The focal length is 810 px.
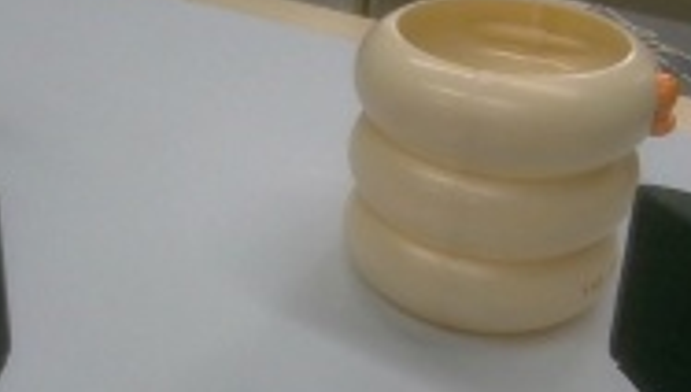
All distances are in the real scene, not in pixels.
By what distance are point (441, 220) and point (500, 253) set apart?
22mm

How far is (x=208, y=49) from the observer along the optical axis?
507 millimetres

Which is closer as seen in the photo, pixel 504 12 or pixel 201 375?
pixel 201 375

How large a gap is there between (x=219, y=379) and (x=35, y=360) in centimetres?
6.5

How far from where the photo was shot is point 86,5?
563 millimetres

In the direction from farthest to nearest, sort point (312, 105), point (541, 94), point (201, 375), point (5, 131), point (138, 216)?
point (312, 105), point (5, 131), point (138, 216), point (201, 375), point (541, 94)

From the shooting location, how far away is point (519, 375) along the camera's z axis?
0.285 metres

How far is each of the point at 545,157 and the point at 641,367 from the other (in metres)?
0.157

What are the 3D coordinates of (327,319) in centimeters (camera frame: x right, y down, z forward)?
(-0.8, 4.6, 30.1)

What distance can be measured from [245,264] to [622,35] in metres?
0.162

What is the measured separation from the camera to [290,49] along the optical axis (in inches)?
20.25

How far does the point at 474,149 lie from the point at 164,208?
0.518 ft

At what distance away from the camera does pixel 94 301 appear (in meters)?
0.298

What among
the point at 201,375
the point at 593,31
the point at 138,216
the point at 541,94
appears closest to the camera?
the point at 541,94

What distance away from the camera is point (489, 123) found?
24.9 centimetres

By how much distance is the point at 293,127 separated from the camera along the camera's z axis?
16.74 inches

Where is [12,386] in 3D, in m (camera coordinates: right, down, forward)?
(-0.112, 0.064, 0.259)

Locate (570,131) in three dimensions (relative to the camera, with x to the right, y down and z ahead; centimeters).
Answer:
(6.7, -2.0, 25.3)

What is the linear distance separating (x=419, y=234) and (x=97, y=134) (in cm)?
20.3

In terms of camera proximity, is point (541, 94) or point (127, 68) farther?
point (127, 68)

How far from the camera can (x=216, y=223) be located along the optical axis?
1.136ft

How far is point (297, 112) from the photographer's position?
442 millimetres
